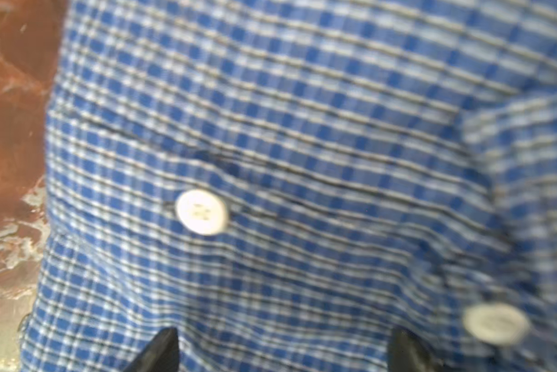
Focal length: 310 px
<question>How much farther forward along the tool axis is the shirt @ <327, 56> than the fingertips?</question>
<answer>0.011 meters</answer>
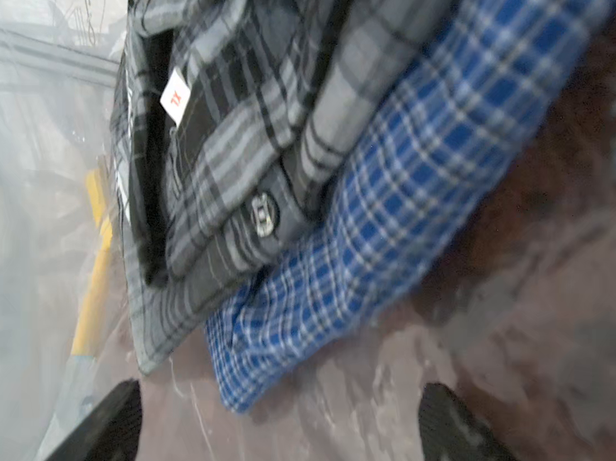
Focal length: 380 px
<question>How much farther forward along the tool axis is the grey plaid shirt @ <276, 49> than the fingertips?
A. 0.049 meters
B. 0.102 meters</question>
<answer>A.</answer>
